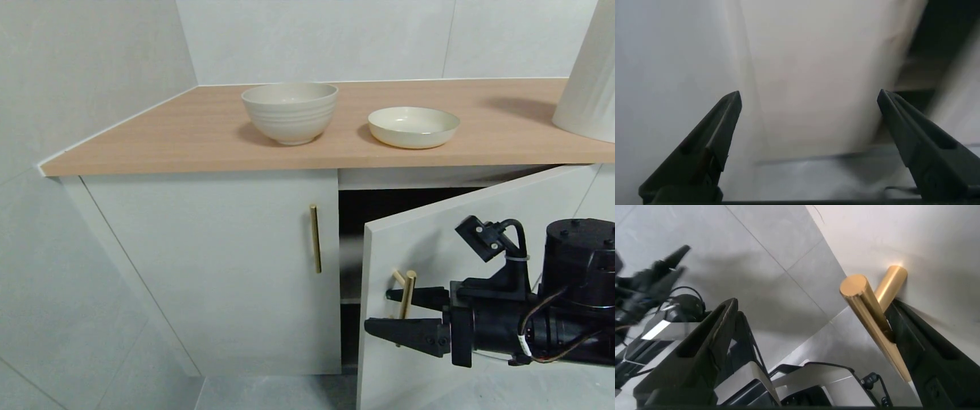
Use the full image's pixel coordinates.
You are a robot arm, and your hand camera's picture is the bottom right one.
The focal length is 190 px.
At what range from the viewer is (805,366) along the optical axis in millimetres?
785

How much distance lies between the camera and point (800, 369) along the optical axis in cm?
77.6
